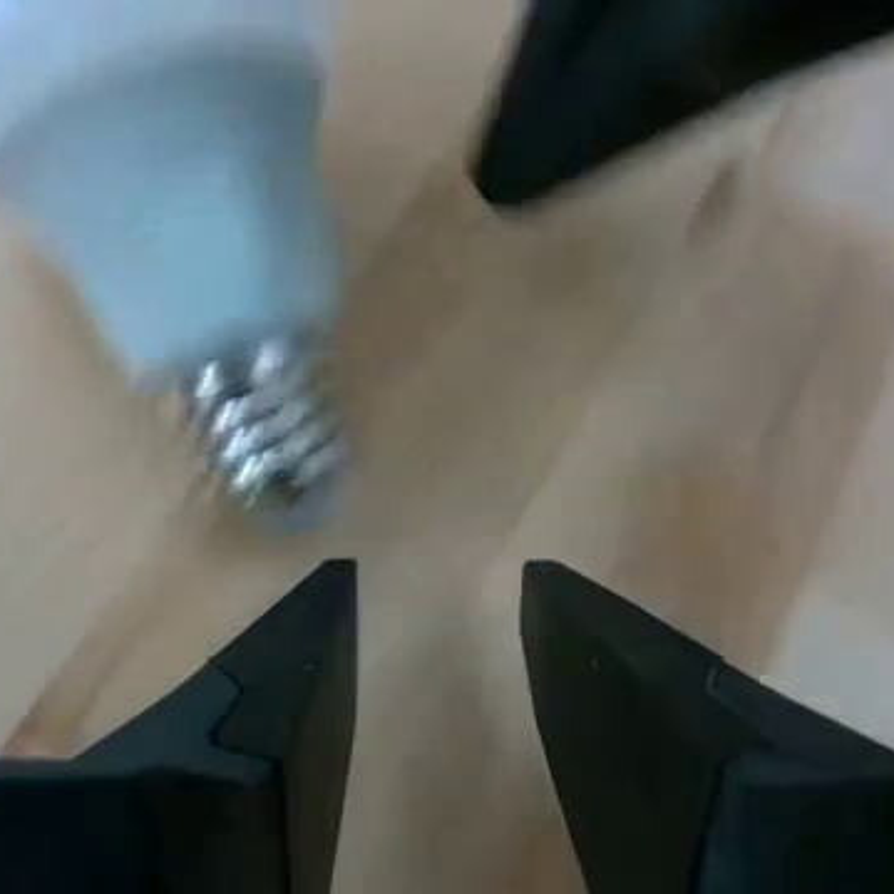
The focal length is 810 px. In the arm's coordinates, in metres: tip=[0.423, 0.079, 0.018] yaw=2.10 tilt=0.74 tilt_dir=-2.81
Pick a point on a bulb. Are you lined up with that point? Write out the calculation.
Bulb: at (122, 110)
Spot straight below the gripper: (424, 610)
Gap right in the picture ≈ -0.045 m
Gap up in the picture ≈ 0.052 m
Picture right, in the arm's axes = (cos(yaw), sin(yaw)) = (cos(2.10), sin(2.10)) = (-0.505, 0.863)
Picture up, in the arm's axes = (-sin(yaw), cos(yaw)) = (-0.863, -0.505)
Move = gap right × picture right + gap up × picture up = -0.045 × (-0.505, 0.863) + 0.052 × (-0.863, -0.505) = (-0.022, -0.065) m
Target = tip + move = (0.423, 0.079) + (-0.022, -0.065) = (0.401, 0.014) m
Length of the move = √((-0.022)² + (-0.065)²) = 0.069 m
Lined up (within 0.02 m)? 0.069 ≥ 0.02, so no
